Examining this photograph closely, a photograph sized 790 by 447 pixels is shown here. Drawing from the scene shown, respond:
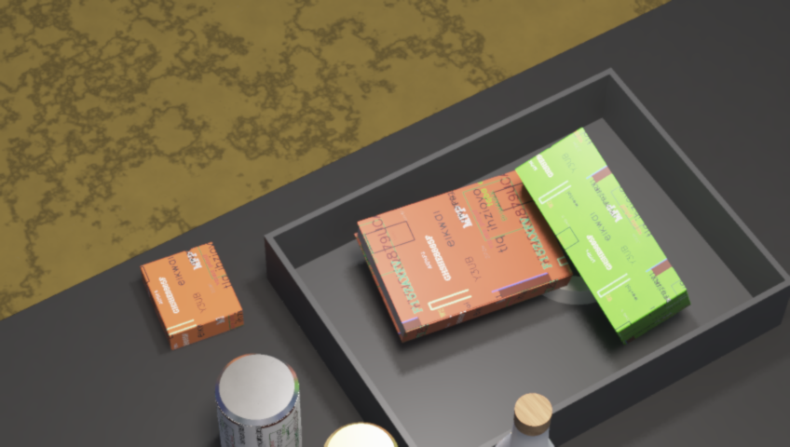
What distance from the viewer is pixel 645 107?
6.458 ft

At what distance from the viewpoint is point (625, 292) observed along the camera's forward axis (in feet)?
5.97

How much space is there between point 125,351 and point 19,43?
4.628 ft

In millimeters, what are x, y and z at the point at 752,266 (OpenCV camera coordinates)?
(343, 42, 1901)

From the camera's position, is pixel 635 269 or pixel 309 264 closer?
pixel 635 269

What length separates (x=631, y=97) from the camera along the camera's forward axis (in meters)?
1.98

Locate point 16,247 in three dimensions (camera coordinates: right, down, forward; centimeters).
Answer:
(-56.7, 3.6, 296.6)

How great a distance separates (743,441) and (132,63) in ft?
5.22

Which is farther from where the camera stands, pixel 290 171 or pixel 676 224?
pixel 290 171

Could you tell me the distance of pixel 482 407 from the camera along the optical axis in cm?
185.4

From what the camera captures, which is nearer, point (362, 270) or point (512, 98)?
point (362, 270)

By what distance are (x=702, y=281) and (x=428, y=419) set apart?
0.31m

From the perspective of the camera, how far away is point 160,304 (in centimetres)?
188.6

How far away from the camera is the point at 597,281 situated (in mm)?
1829

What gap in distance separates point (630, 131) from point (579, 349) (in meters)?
0.25

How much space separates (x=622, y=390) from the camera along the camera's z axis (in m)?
1.82

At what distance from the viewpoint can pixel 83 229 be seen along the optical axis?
2.99 meters
